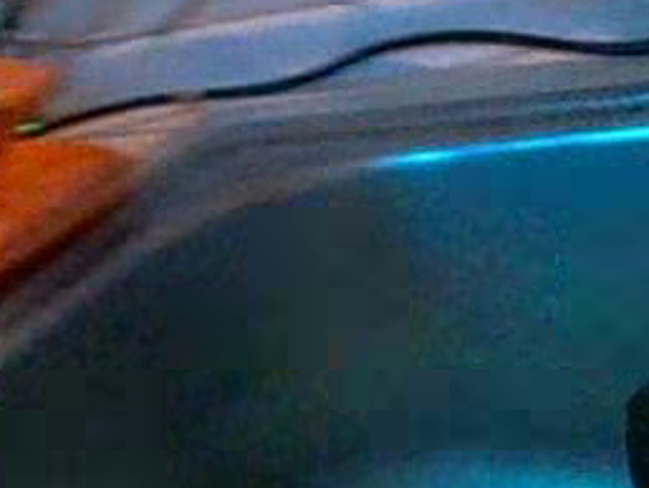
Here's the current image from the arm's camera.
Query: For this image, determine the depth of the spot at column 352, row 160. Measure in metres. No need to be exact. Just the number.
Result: 0.43
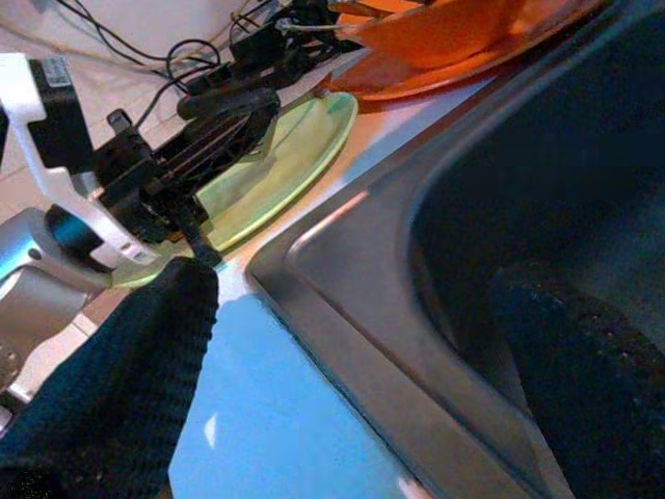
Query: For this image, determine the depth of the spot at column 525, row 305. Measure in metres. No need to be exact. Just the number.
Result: 0.08
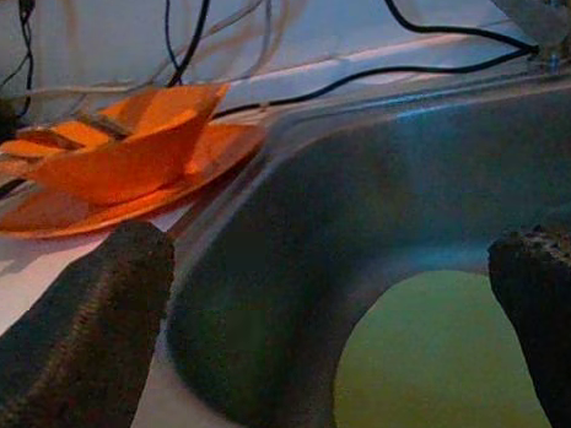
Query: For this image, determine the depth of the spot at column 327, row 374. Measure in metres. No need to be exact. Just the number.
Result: 0.41
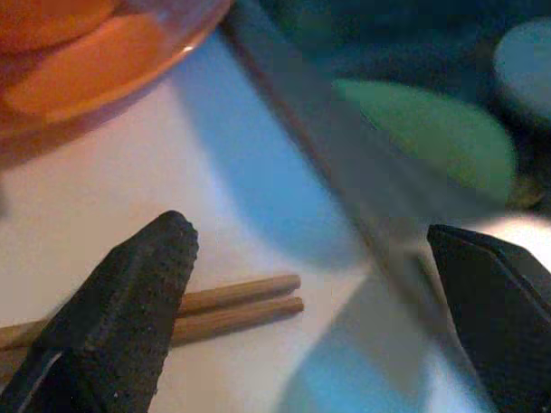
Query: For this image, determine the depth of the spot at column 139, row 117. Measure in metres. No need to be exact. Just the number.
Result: 0.15
